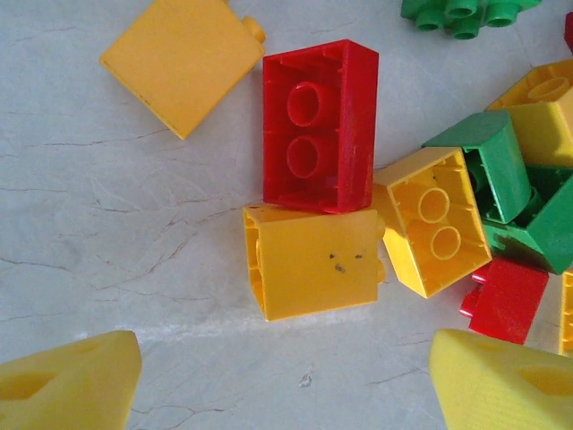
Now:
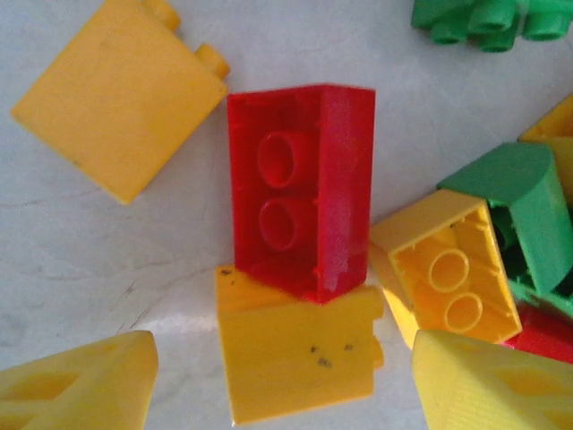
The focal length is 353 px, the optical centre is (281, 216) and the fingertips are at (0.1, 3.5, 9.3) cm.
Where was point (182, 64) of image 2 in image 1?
[231, 30]
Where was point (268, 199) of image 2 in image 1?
[295, 137]
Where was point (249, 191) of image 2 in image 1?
[277, 135]
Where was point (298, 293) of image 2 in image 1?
[320, 209]
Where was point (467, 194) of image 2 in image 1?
[446, 146]
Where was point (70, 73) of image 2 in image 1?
[147, 30]
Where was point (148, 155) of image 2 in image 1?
[202, 98]
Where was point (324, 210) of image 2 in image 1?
[344, 137]
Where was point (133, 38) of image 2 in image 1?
[197, 8]
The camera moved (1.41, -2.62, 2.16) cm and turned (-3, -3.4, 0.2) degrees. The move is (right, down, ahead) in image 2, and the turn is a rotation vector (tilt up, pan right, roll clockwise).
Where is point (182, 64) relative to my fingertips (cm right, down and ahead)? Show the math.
Match in image 1: (231, 30)
Lens distortion: small
Without the rotation = (231, 30) rotated by (3, 3.4, -0.2) degrees = (250, 7)
Disparity in x = 250 − 182 = 68 px
Pixels from centre = 250 − 281 = -31 px
Depth = (focal length × move right − pixels from centre × move ahead) ÷ disparity = (353 × 1.41 − (-31) × 2.16) ÷ 68 = (497.73 − (-66.96)) ÷ 68 = 564.69 ÷ 68 = 8.3 cm
Right of the camera = (x − centre x) × depth ÷ focal length = (182 − 281) × 8.3 ÷ 353 = -2.3 cm
Down from the camera = (y − centre y) × depth ÷ focal length = (64 − 216) × 8.3 ÷ 353 = -3.6 cm
Offset = (right, down, depth) − fingertips = (-2.3, -3.6, 8.3) − (0.1, 3.5, 9.3) = (-2.4, -7.1, -1.0) cm
Would closing now pinch that exact spot? no
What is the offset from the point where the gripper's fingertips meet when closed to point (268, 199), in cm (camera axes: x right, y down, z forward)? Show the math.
Match in image 1: (295, 137)
Lens distortion: small
Without the rotation = (295, 137) rotated by (3, 3.4, -0.2) degrees = (316, 117)
Disparity in y = 117 − 199 = -82 px
Pixels from centre = 117 − 216 = -99 px
Depth = (focal length × move down − pixels from centre × move ahead) ÷ disparity = (353 × (-2.62) − (-99) × 2.16) ÷ (-82) = (-924.86 − (-213.84)) ÷ (-82) = -711.02 ÷ (-82) = 8.7 cm
Right of the camera = (x − centre x) × depth ÷ focal length = (268 − 281) × 8.7 ÷ 353 = -0.3 cm
Down from the camera = (y − centre y) × depth ÷ focal length = (199 − 216) × 8.7 ÷ 353 = -0.4 cm
Offset = (right, down, depth) − fingertips = (-0.3, -0.4, 8.7) − (0.1, 3.5, 9.3) = (-0.4, -3.9, -0.6) cm
Would closing now pinch that exact spot? no
